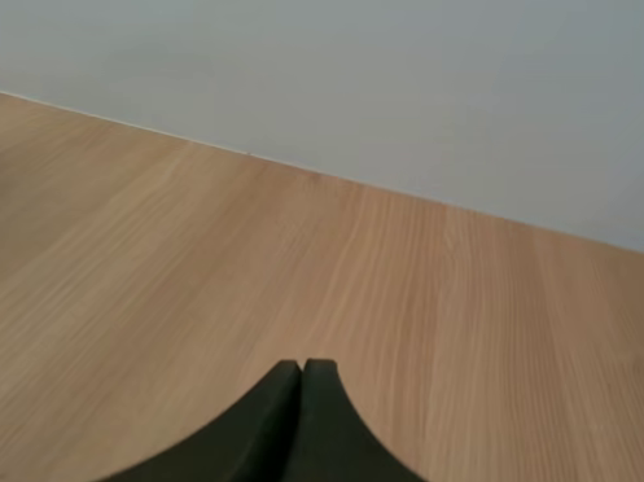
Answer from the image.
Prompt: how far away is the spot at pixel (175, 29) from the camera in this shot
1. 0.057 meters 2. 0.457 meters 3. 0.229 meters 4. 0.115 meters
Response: 2. 0.457 meters

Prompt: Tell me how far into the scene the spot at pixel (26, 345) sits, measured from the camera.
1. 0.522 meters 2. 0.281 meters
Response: 2. 0.281 meters

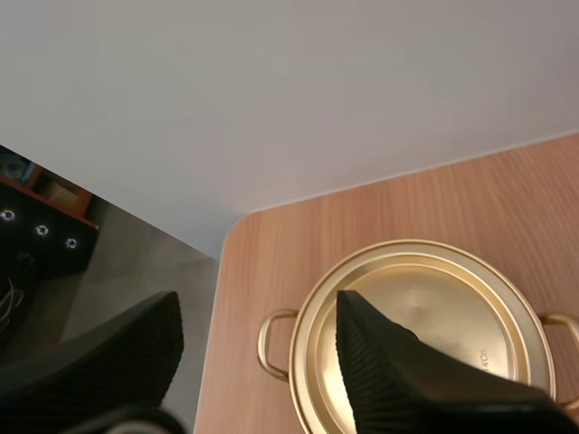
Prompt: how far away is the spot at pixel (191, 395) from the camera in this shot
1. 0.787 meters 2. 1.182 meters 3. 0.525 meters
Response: 2. 1.182 meters

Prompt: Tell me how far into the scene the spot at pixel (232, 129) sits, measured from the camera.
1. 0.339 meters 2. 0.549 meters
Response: 1. 0.339 meters

